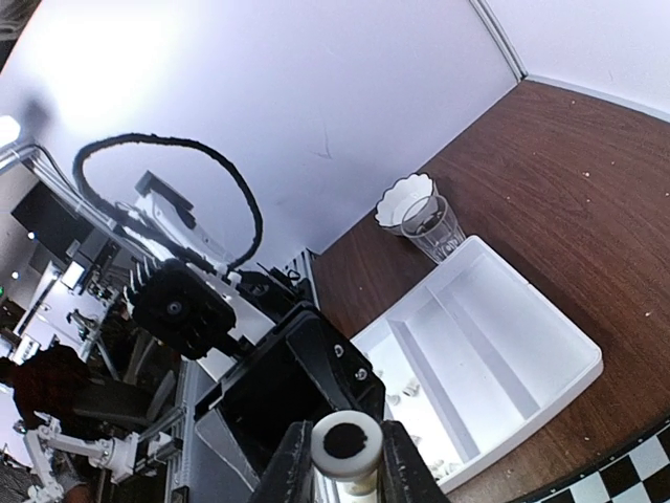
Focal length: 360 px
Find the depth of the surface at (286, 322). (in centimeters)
20.0

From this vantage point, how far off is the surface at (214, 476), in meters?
0.596

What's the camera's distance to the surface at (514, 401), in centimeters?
34.7

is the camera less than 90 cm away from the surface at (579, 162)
yes

